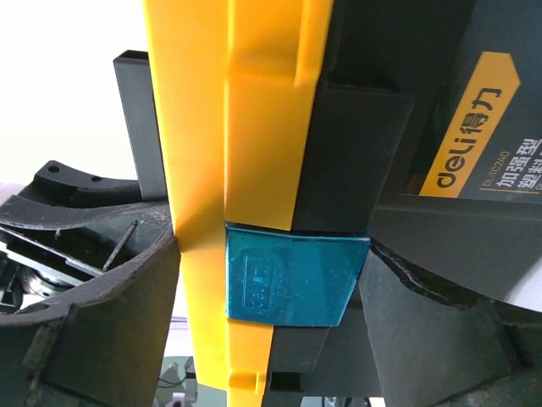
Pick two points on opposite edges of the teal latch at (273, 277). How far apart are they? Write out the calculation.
Actual size: about 5.4 cm
Opposite edges: (226, 273), (355, 284)
Size in pixels = sqrt((355 - 226)^2 + (284 - 273)^2) = 129 px
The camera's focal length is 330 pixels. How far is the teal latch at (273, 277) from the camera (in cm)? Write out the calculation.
Distance from the camera = focal length * actual size / size in pixels = 330 * 5.4 / 129 = 13.8 cm
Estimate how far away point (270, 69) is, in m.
0.09
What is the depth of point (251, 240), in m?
0.12
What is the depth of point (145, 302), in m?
0.10
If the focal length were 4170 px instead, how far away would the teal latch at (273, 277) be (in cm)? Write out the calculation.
Distance from the camera = focal length * actual size / size in pixels = 4170 * 5.4 / 129 = 174.6 cm
